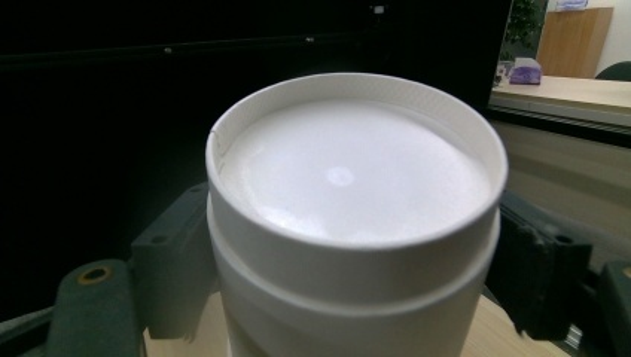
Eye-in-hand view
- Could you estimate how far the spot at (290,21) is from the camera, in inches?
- approx. 50 in
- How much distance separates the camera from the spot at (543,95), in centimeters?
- approx. 151 cm
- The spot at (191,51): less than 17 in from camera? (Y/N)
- N
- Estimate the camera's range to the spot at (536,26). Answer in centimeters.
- approx. 498 cm
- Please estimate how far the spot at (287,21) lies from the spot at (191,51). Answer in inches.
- approx. 16 in
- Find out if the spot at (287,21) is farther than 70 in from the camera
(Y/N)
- N
